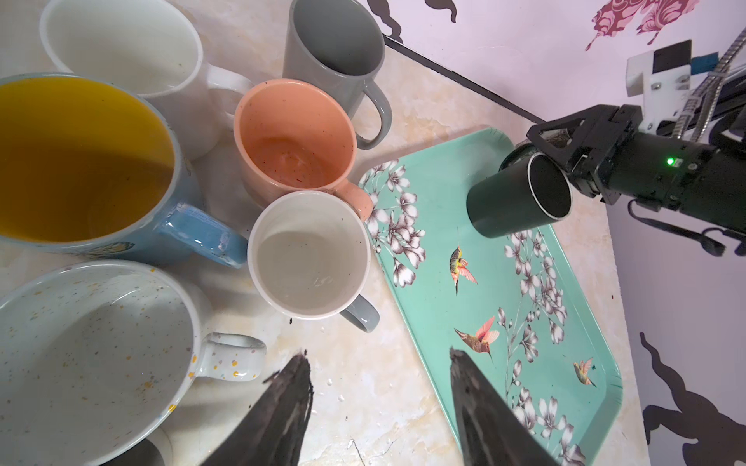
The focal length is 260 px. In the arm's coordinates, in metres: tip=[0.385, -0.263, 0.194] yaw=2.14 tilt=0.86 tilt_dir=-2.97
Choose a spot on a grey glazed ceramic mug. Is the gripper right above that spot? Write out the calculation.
Grey glazed ceramic mug: at (335, 49)
Where the gripper would land: (297, 333)
Error right in the image ~ 0.000 m
Error up in the image ~ 0.237 m
Image right, in the arm's axes = (cos(yaw), sin(yaw)) = (cos(2.14), sin(2.14)) = (-0.539, 0.842)
Image up, in the arm's axes = (-sin(yaw), cos(yaw)) = (-0.842, -0.539)
Move = error right * image right + error up * image up = 0.000 * (-0.539, 0.842) + 0.237 * (-0.842, -0.539) = (-0.200, -0.128) m
Target = tip + move = (0.385, -0.263) + (-0.200, -0.128) = (0.185, -0.391) m
Distance to move = sqrt((-0.200)**2 + (-0.128)**2) = 0.237 m
Lined up (within 0.02 m)? 0.237 >= 0.02, so no
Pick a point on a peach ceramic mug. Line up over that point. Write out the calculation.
Peach ceramic mug: at (293, 133)
Where the gripper would land: (297, 333)
Error right in the image ~ -0.026 m
Error up in the image ~ 0.173 m
Image right, in the arm's axes = (cos(yaw), sin(yaw)) = (cos(2.14), sin(2.14)) = (-0.539, 0.842)
Image up, in the arm's axes = (-sin(yaw), cos(yaw)) = (-0.842, -0.539)
Move = error right * image right + error up * image up = -0.026 * (-0.539, 0.842) + 0.173 * (-0.842, -0.539) = (-0.132, -0.115) m
Target = tip + move = (0.385, -0.263) + (-0.132, -0.115) = (0.253, -0.378) m
Distance to move = sqrt((-0.132)**2 + (-0.115)**2) = 0.175 m
Lined up before the move (within 0.02 m)? 0.175 >= 0.02, so no
